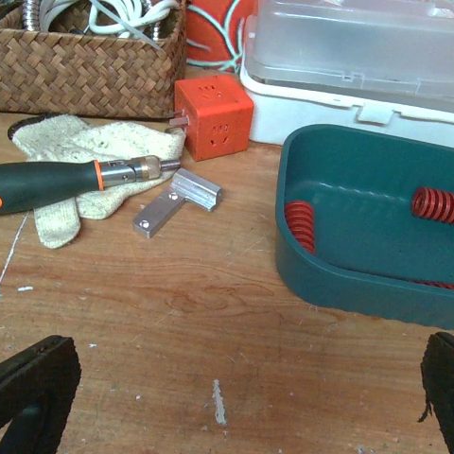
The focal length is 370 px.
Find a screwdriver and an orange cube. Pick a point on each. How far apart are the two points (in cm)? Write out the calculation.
Screwdriver: pixel (42, 177), depth ≈ 28.3 cm
Orange cube: pixel (214, 115), depth ≈ 33.5 cm
Difference in the image plane ≈ 14.3 cm
Depth difference = 33.5 - 28.3 = 5.2 cm
Total distance = √(difference in the image plane² + depth difference²) = √(14.3² + 5.2²) = 15.2 cm
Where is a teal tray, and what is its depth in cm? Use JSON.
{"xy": [401, 293], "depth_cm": 23.8}
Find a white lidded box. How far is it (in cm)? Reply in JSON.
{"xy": [382, 57], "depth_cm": 32.8}
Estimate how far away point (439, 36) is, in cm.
31.8
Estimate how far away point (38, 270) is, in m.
0.27
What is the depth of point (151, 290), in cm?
27.3
